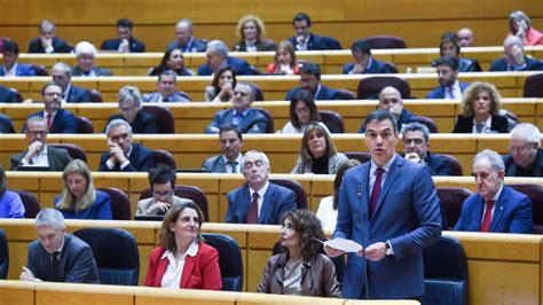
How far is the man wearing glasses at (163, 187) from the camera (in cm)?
1253.9
